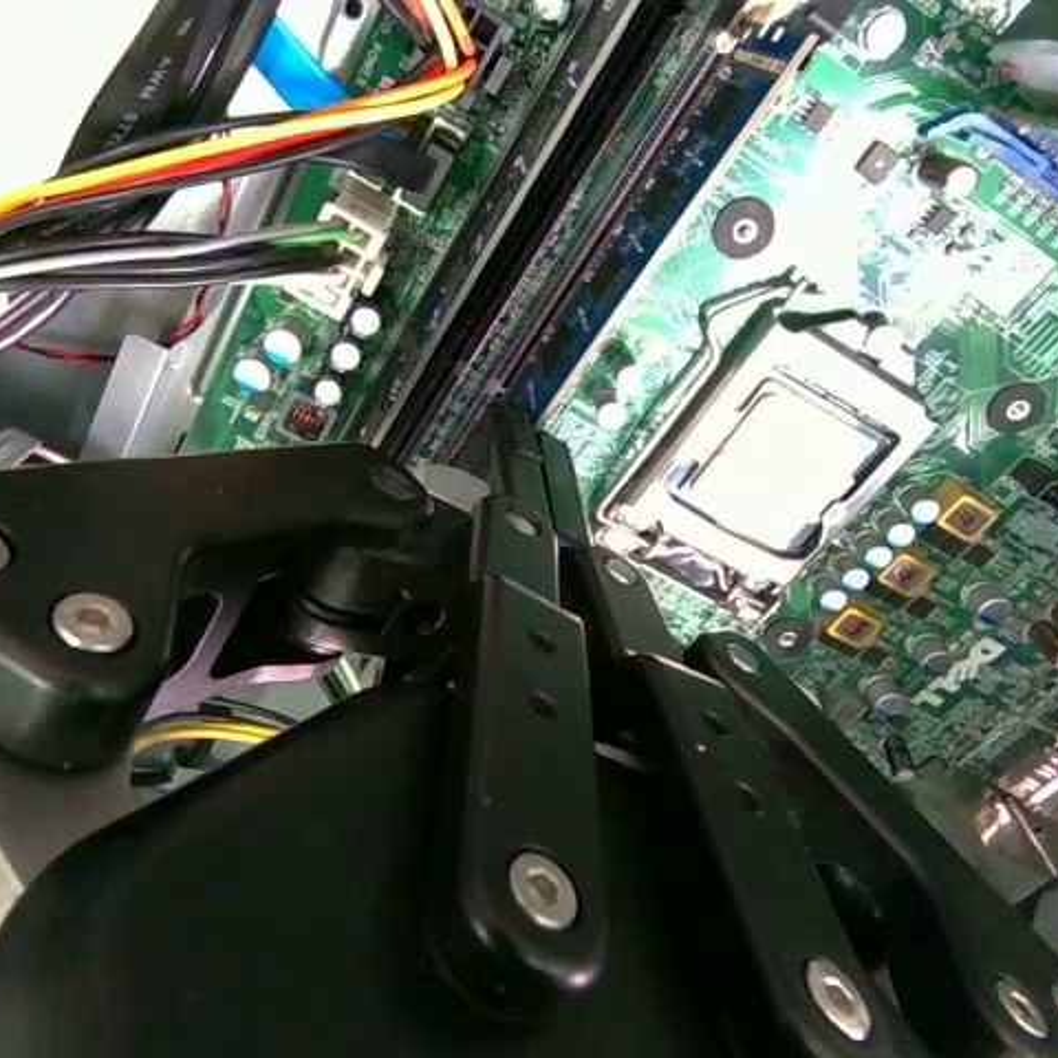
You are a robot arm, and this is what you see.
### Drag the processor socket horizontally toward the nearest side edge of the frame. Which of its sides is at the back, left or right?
left

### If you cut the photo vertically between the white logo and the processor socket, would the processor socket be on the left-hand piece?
yes

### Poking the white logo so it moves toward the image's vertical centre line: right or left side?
right

